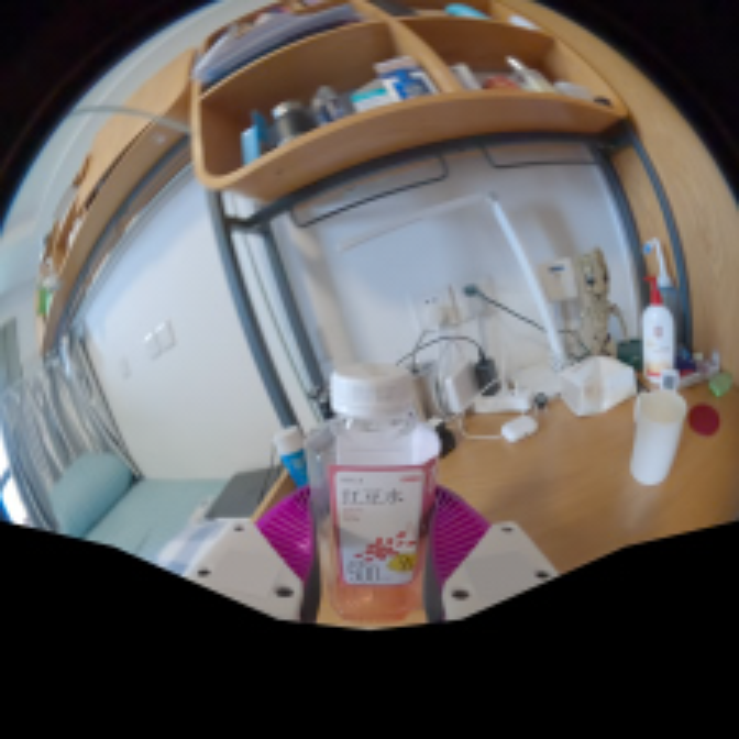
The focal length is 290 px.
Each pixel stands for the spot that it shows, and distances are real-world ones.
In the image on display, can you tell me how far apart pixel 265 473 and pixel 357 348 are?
1.379ft

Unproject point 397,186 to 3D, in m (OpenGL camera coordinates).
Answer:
(0.057, 0.378, -0.512)

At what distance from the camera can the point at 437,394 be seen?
49.6 centimetres

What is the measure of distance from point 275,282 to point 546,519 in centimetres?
62.5

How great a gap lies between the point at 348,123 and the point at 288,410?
1.492 feet

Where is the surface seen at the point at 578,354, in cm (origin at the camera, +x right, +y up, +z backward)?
(40.9, 2.7, -45.7)

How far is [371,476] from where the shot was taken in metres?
0.10

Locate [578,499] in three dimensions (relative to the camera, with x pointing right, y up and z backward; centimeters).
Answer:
(23.7, -14.9, -23.5)

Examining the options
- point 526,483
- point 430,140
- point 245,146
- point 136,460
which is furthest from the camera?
point 136,460

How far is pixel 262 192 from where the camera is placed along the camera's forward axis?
1.321ft

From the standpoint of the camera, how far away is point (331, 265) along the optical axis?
1.944 feet

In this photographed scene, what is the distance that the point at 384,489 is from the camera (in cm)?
10.5

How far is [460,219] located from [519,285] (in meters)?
0.18

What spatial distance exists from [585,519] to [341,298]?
58.6 centimetres

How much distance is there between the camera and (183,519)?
0.62m

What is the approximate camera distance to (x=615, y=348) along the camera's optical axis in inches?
15.56

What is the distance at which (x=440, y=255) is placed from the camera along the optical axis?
1.787 ft

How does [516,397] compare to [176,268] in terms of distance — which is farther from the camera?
[176,268]

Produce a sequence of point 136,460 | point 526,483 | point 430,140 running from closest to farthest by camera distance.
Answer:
point 526,483
point 430,140
point 136,460

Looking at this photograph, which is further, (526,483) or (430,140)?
(430,140)

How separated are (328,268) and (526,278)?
42.4cm

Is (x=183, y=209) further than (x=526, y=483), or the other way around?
(x=183, y=209)

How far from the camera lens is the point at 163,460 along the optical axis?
2.979ft
